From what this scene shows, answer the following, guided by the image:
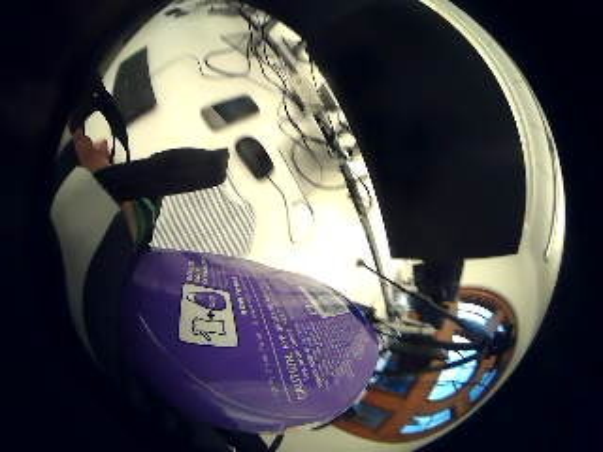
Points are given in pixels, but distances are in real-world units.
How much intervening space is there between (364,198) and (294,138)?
367 millimetres

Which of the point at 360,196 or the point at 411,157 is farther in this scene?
the point at 360,196

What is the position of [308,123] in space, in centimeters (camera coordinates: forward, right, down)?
(42.5, 0.7, -32.0)

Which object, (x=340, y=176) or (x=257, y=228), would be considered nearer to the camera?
(x=257, y=228)

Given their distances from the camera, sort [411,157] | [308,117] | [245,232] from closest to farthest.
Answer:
1. [411,157]
2. [245,232]
3. [308,117]

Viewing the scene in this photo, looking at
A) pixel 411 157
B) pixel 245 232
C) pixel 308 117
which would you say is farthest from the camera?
pixel 308 117

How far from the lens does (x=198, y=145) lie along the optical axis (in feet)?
0.739

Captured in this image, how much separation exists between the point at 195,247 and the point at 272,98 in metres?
0.453

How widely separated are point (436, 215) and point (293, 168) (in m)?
0.344

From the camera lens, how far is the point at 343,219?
49.1 centimetres

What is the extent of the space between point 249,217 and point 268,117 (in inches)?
11.31

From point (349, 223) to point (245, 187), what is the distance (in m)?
0.373

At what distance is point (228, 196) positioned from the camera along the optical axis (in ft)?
0.844

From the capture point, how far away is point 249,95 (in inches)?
11.81

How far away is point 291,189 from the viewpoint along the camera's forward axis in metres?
0.367

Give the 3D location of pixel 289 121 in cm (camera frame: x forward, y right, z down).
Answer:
(38.2, -5.1, -29.6)

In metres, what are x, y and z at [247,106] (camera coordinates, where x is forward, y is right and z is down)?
(0.287, -0.149, -0.286)

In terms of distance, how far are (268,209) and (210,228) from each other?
0.134m

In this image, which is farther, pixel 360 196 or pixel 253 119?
pixel 360 196

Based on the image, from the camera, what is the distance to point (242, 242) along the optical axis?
0.260 m

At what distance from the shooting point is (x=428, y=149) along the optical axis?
160 millimetres

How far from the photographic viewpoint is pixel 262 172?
297mm

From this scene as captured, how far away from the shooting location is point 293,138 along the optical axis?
379mm
